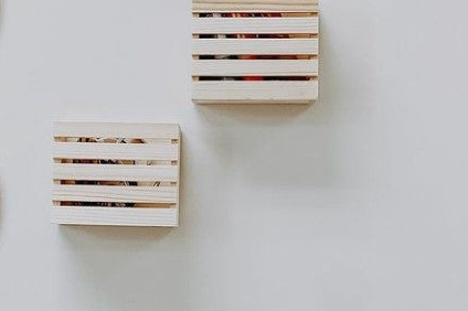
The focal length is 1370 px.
**Estimate depth: the small wooden crate near (x=116, y=173).
A. 110.2 cm
B. 70.4 cm
C. 172.6 cm**
A

**Estimate depth: the surface at (x=114, y=17).
A. 115.5 cm
B. 55.4 cm**
A

**Estimate depth: the surface at (x=179, y=53).
A. 212.1 cm
B. 391.1 cm
C. 62.4 cm
D. 115.0 cm**
D

**Estimate depth: the surface at (x=447, y=304).
A. 241.4 cm
B. 113.2 cm**
B

**Estimate depth: the surface at (x=417, y=300).
A. 80.2 cm
B. 56.8 cm
C. 160.3 cm
D. 113.4 cm**
D

**What's the spatial distance between the small wooden crate near (x=116, y=173) and the surface at (x=417, y=300)?
A. 27.4 cm
B. 8.8 cm
C. 48.3 cm
D. 15.5 cm**
A

**how far is the surface at (x=447, y=304) from the surface at (x=179, y=53) in real life
A. 30.5 cm
B. 44.4 cm**
A

